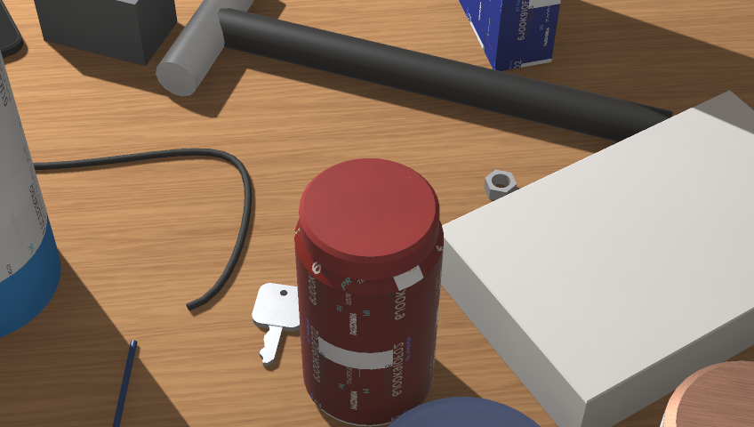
**Is the point at <124, 190> less than 1 m from the camera? Format: JSON**
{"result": true}

**Looking at this photo, would you say the nut seen at <499, 180> is nearer to the camera than the jar seen at <368, 289>? Format: JSON**
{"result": false}

**Give me the range from the camera to the hammer seen at <393, 71>. Answer in m. Format: JSON**
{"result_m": 0.743}

**Given the point at <98, 323> and the point at <315, 301>, return the one farther from the camera. Format: JSON**
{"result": "point at <98, 323>"}

**Can you see whether the point at <492, 196> or the point at <413, 299> is farther from the camera? Format: JSON**
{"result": "point at <492, 196>"}

**What distance separates the point at <685, 12> from the camera, in m? Format: JSON**
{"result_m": 0.814}

**Determine whether the point at <674, 280> is positioned at a distance of less than 1 m from the camera. Format: JSON**
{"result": true}

**How much is the distance from the nut seen at <499, 180> to the jar seen at <368, 289>, in m? Format: JSON**
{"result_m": 0.210}

